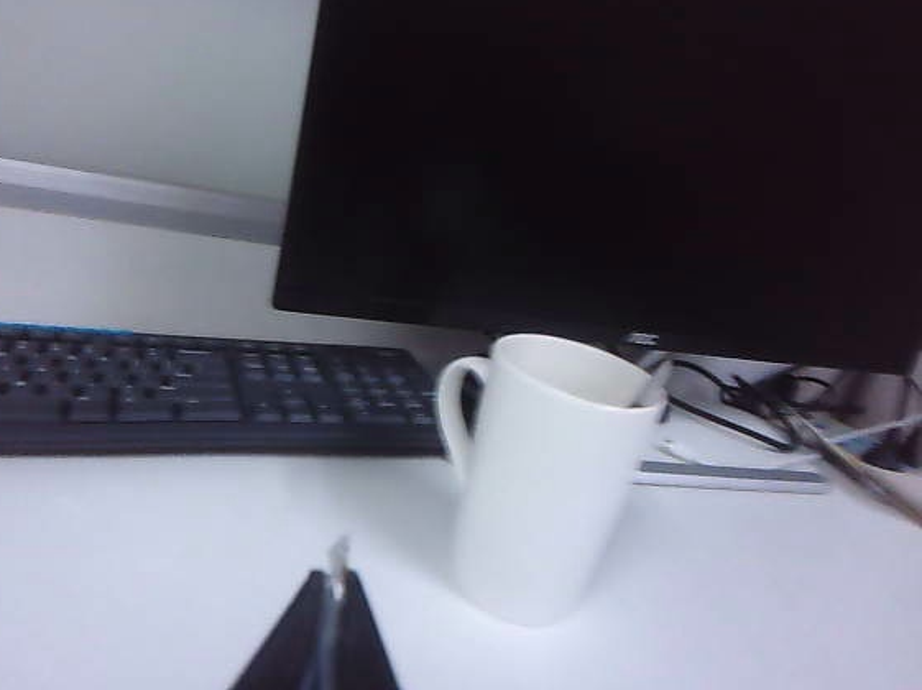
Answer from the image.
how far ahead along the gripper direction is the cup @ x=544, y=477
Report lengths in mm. about 183 millimeters
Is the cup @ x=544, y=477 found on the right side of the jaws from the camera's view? yes
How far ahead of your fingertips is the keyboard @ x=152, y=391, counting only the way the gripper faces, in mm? about 288 millimeters
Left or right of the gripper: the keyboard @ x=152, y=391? left
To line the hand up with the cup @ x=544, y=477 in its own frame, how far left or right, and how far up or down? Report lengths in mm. right 66 millimeters, down 147 millimeters
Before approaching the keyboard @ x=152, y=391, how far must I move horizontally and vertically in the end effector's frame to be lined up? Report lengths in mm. left 143 millimeters, down 179 millimeters
